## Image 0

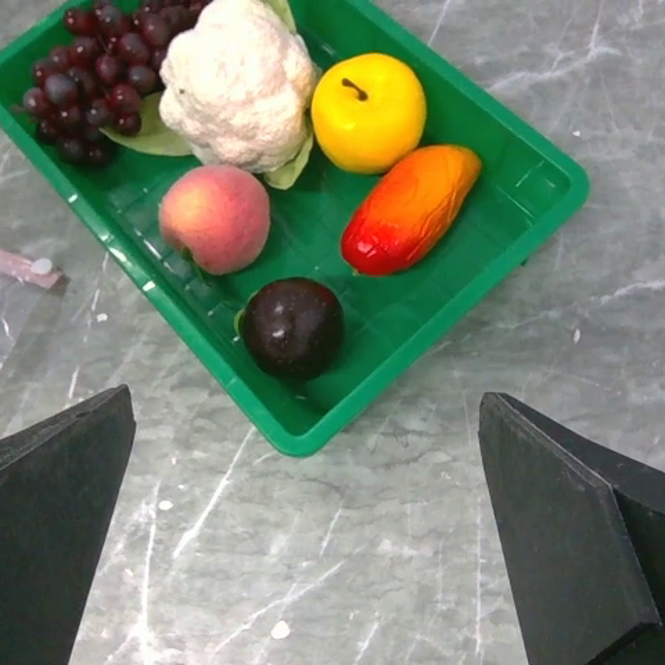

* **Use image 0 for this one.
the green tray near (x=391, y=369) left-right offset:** right by 4.1cm
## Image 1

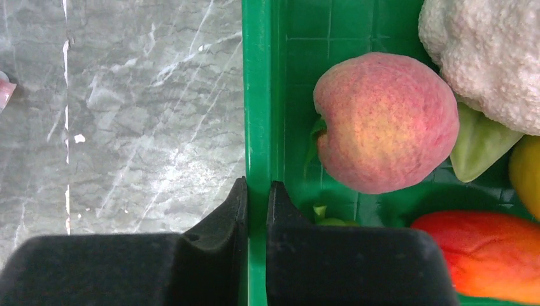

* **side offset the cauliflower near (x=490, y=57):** right by 10.0cm
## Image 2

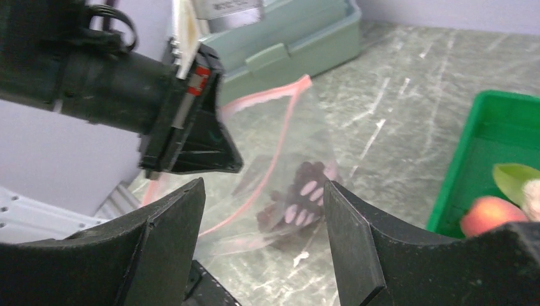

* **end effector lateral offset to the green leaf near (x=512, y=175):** right by 34.2cm
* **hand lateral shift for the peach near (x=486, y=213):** right by 27.0cm
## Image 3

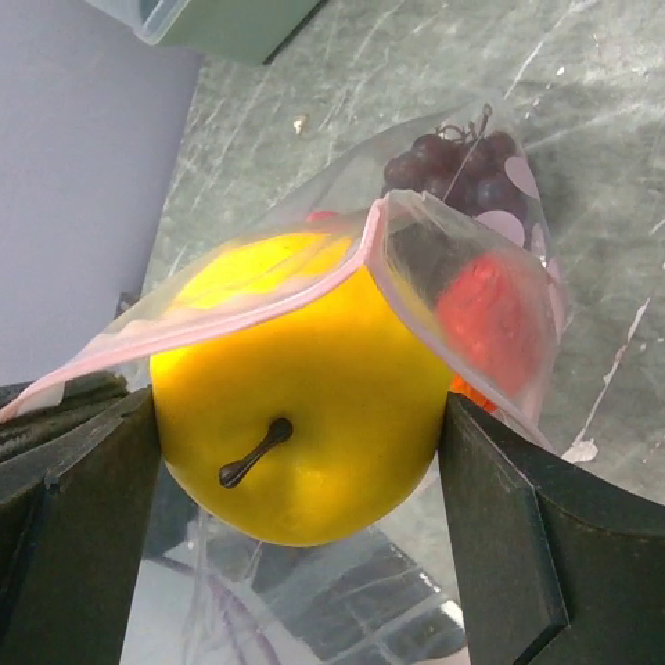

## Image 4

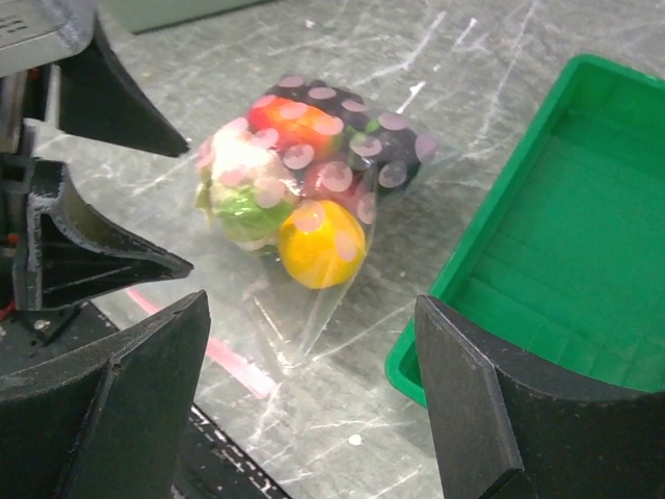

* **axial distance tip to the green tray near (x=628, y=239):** 20.0cm
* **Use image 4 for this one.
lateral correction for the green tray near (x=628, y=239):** right
